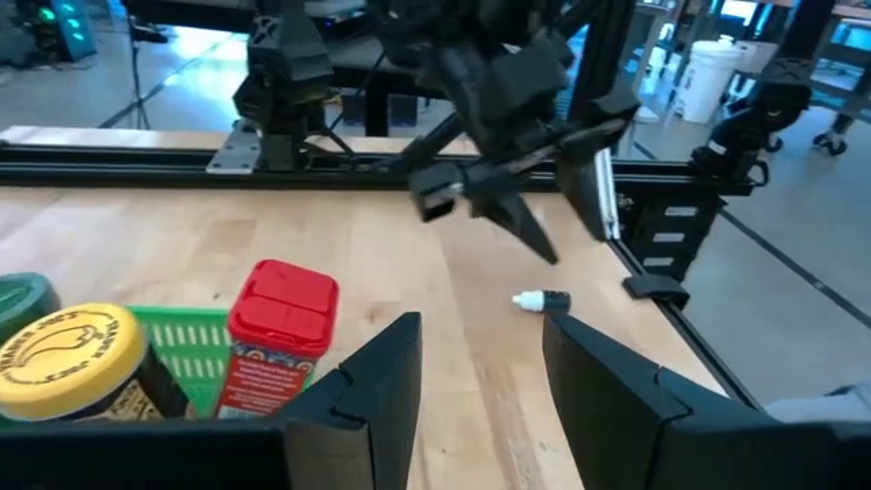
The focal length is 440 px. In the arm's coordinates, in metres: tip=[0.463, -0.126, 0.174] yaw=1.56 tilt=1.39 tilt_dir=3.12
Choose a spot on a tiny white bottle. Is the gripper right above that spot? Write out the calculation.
Tiny white bottle: at (538, 300)
Where the gripper would land: below the image
Offset right in the image ≈ 0.086 m
Offset up in the image ≈ 0.216 m
Image right, in the arm's axes = (cos(yaw), sin(yaw)) = (cos(1.56), sin(1.56)) = (0.011, 1.000)
Image up, in the arm's axes = (-sin(yaw), cos(yaw)) = (-1.000, 0.011)
Move = offset right * image right + offset up * image up = 0.086 * (0.011, 1.000) + 0.216 * (-1.000, 0.011) = (-0.215, 0.088) m
New position = tip + move = (0.463, -0.126) + (-0.215, 0.088) = (0.248, -0.038) m
Length of the move = sqrt((-0.215)^2 + 0.088^2) = 0.232 m
Lined up (within 0.02 m)? 0.232 >= 0.02, so no
